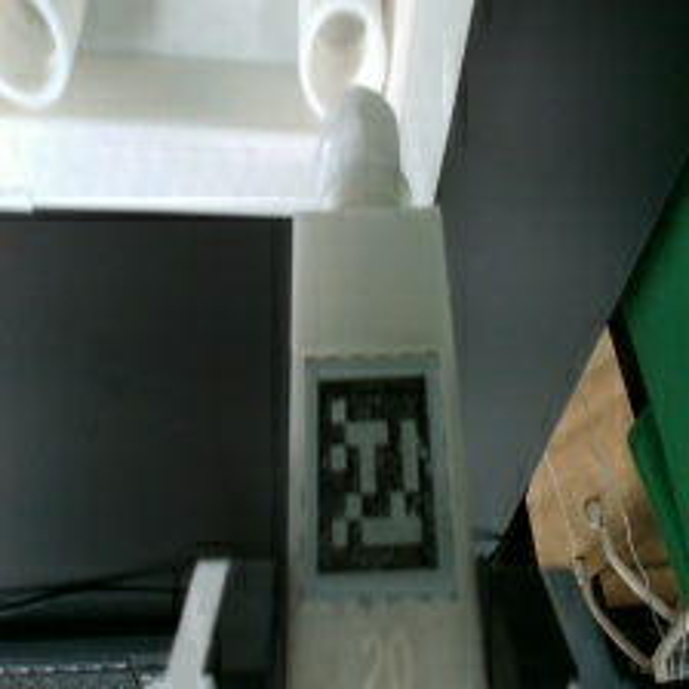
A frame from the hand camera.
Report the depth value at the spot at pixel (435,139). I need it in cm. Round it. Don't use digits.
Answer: twenty centimetres
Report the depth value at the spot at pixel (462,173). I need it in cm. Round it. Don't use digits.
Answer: twenty-five centimetres
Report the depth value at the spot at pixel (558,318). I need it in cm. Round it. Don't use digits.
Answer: thirty-one centimetres
